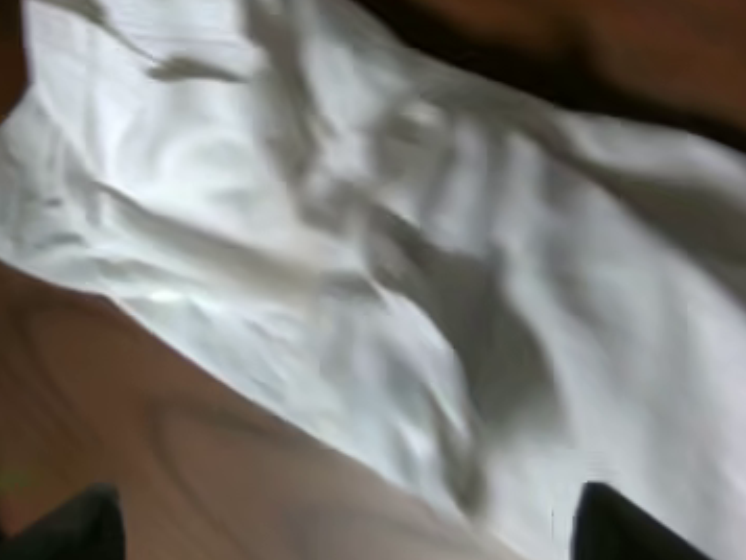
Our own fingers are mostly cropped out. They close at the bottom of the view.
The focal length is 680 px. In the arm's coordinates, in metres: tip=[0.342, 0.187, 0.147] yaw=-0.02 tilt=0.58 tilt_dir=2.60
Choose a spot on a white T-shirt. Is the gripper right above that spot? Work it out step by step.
White T-shirt: pixel (565, 312)
Going straight down, the gripper lands at: (559, 349)
Error right in the picture ≈ 0.002 m
Error up in the picture ≈ 0.012 m
Picture right, in the arm's axes = (cos(yaw), sin(yaw)) = (cos(-0.02), sin(-0.02)) = (1.000, -0.020)
Picture up, in the arm's axes = (-sin(yaw), cos(yaw)) = (0.020, 1.000)
Move = error right × picture right + error up × picture up = 0.002 × (1.000, -0.020) + 0.012 × (0.020, 1.000) = (0.002, 0.012) m
Goal = tip + move = (0.342, 0.187) + (0.002, 0.012) = (0.344, 0.199) m
Distance to move = √(0.002² + 0.012²) = 0.012 m
Lined up (within 0.02 m)? 0.012 < 0.02, so yes
